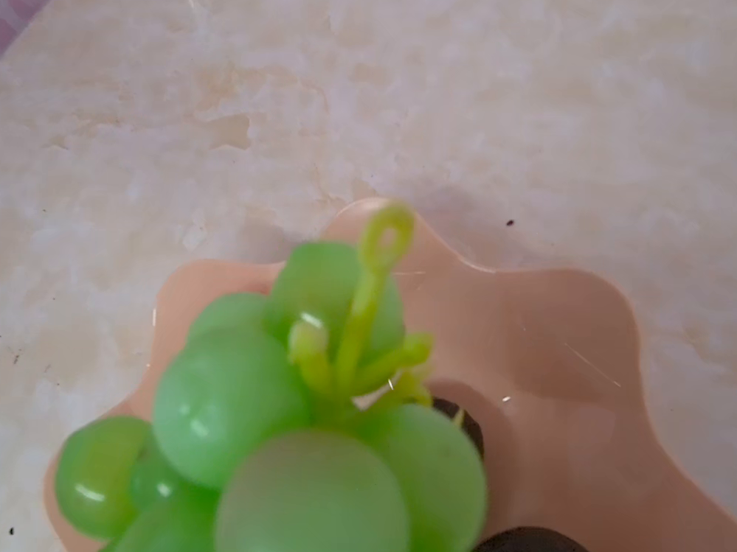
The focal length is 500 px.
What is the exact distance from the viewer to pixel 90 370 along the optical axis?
28.1cm

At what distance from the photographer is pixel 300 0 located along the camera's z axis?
0.392 metres

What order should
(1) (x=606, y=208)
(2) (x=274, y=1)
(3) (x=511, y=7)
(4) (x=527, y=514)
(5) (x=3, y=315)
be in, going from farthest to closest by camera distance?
1. (2) (x=274, y=1)
2. (3) (x=511, y=7)
3. (5) (x=3, y=315)
4. (1) (x=606, y=208)
5. (4) (x=527, y=514)

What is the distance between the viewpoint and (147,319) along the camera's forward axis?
29.1 cm

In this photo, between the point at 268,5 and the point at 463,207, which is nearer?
the point at 463,207

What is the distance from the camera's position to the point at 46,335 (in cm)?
29.5

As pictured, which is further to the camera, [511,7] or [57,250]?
[511,7]

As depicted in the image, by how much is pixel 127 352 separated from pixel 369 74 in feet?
0.765

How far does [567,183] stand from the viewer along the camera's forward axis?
0.294 metres

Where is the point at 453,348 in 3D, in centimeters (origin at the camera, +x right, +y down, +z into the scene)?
(3.7, 3.2, 23.1)

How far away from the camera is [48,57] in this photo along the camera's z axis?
1.355 ft

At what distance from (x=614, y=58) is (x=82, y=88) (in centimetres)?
38.2

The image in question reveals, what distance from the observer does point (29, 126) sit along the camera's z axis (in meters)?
0.380

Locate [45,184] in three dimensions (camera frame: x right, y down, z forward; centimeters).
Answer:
(-24.4, -6.4, 35.1)

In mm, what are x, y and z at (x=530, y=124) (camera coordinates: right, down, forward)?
(91, -82, 314)

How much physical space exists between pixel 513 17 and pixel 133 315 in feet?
0.996

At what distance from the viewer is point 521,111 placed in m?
0.319

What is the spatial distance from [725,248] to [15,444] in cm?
39.6

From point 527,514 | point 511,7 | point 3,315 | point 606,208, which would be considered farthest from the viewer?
point 511,7

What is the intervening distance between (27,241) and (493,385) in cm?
32.5

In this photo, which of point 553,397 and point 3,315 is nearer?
point 553,397

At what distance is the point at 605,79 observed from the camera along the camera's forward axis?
320mm

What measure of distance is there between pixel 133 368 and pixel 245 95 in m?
0.197
